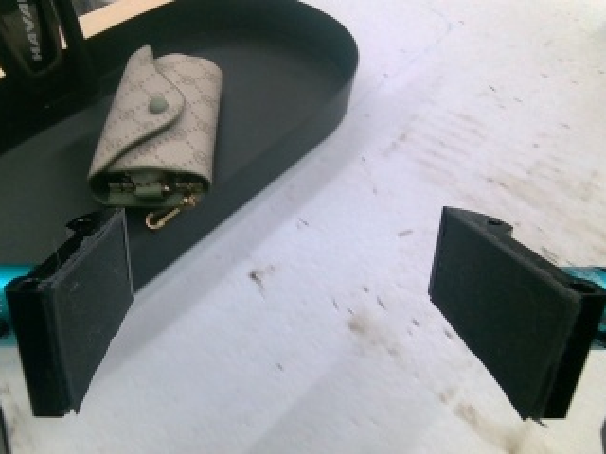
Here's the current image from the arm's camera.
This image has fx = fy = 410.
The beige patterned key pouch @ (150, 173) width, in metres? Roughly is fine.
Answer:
That'd be about 0.06 m.
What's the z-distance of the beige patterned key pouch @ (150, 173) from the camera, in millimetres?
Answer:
205 mm.
